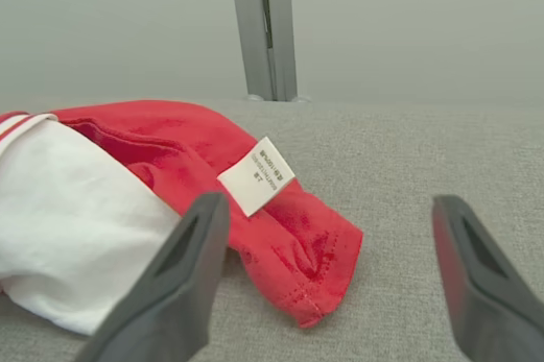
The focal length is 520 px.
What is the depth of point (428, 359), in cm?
21.8
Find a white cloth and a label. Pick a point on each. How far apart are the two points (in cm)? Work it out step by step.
White cloth: at (68, 227), depth ≈ 23.5 cm
Label: at (254, 181), depth ≈ 24.3 cm
Gap in the image plane ≈ 8.7 cm
Depth gap = 24.3 - 23.5 = 0.8 cm
Straight-line distance = sqrt(gap in the image plane^2 + depth gap^2) = sqrt(8.7^2 + 0.8^2) = 8.7 cm
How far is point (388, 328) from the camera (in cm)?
23.1
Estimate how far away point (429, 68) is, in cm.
72.2
